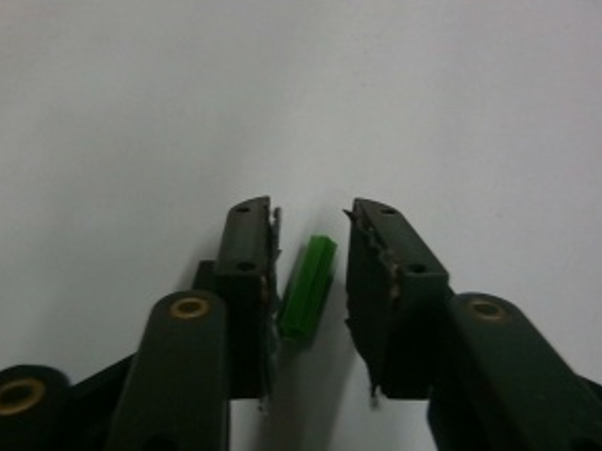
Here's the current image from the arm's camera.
[request] depth of the white table at (473, 97)
Measure in centimeters. No need to be exact.
[reply] approx. 14 centimeters
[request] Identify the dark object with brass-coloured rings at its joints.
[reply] A two-jawed gripper
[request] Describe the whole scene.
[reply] A dark two-jawed gripper reaches in from the bottom of the view, its jaws open. A small green stick-like piece lies between the jaws on a plain, pale surface. Nothing else is in view.
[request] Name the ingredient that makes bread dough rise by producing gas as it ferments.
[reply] Yeast
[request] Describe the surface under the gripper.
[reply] It is a plain, smooth, whitish surface with soft shadows.
